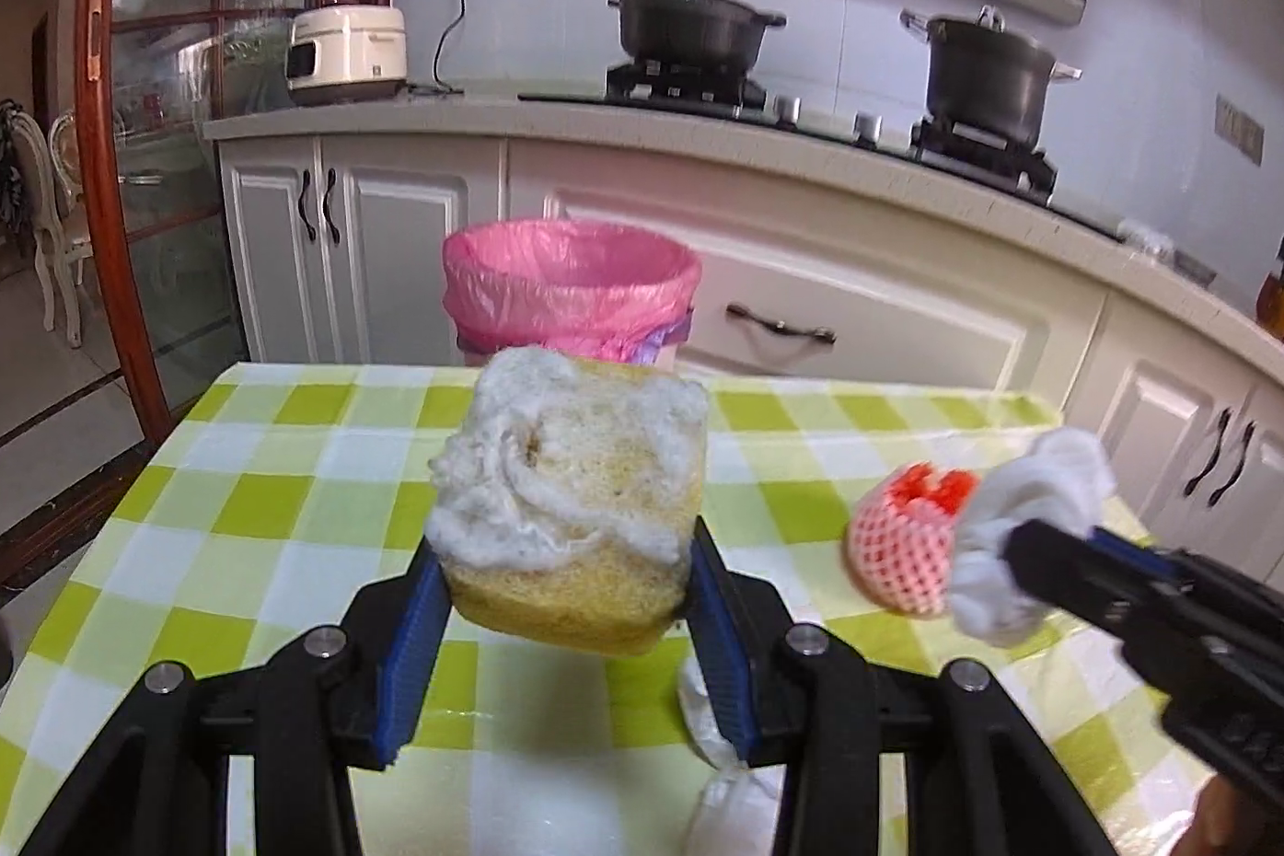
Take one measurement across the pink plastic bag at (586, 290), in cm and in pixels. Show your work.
True size ≈ 21.1 cm
Opposite edges: (446, 281), (692, 297)
Apparent size = √((692 - 446)² + (297 - 281)²) = 247 px
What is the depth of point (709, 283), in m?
0.628
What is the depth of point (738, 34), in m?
0.675
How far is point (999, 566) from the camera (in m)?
0.112
